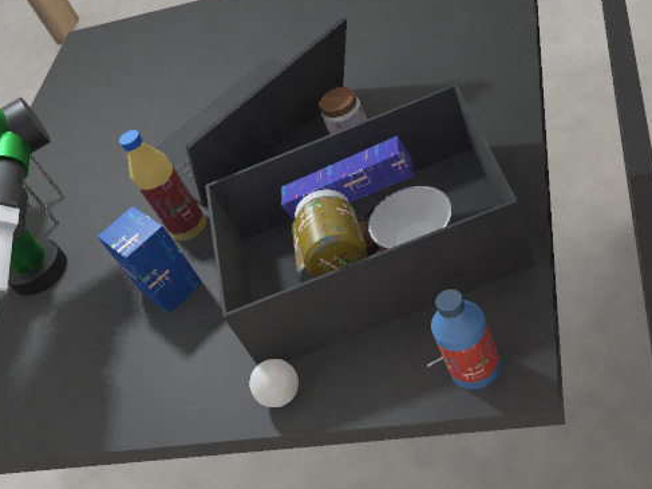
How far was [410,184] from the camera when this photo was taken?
4.279ft

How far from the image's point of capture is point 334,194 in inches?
44.55

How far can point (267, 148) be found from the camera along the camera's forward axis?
1.451m

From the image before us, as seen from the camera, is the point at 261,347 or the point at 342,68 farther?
the point at 342,68

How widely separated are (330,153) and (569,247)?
3.852 feet

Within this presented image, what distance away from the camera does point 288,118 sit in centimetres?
143.2

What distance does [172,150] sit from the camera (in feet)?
5.111

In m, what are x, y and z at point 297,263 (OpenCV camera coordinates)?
(-0.037, 0.025, 1.172)

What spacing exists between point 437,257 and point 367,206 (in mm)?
244

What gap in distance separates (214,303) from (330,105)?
1.112 feet

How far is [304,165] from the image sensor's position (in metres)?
1.276

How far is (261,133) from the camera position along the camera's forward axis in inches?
54.94

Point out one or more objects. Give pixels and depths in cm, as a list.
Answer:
- laptop [256, 113]: 133.2 cm
- box [150, 259]: 124.3 cm
- bottle [465, 340]: 96.8 cm

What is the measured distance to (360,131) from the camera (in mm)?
1254

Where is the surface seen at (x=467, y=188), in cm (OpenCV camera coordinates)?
(20.2, -8.0, 125.7)

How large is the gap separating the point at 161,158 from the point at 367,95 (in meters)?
0.375
